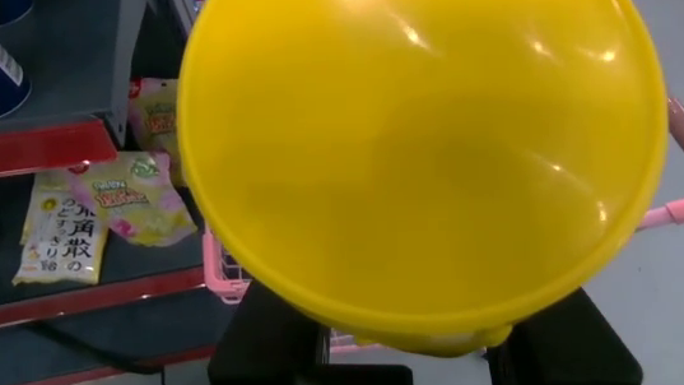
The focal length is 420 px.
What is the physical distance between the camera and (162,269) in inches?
29.81

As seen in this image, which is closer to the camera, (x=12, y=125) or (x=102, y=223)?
(x=12, y=125)

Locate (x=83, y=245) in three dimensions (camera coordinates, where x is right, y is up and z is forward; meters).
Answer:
(-0.441, -0.091, 0.756)

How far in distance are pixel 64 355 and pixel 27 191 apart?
1.581 ft

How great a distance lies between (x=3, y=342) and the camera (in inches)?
42.90

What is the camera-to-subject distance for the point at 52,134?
390 mm

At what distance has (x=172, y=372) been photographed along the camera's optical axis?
114.5 cm

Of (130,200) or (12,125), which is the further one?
(130,200)

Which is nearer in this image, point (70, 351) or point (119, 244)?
point (119, 244)

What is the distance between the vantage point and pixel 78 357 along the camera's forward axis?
107.7 cm

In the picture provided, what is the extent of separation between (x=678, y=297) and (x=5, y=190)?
1.731 m

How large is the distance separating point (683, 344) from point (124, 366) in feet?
5.024

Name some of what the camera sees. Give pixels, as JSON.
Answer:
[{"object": "yellow lid", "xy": [424, 147]}]

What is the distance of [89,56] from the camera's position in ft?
1.391

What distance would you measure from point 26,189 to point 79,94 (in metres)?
0.550

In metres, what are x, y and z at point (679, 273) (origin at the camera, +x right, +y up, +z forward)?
(1.059, -0.253, 1.279)

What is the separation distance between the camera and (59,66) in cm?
41.7

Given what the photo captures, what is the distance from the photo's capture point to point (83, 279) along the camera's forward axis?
0.743 meters
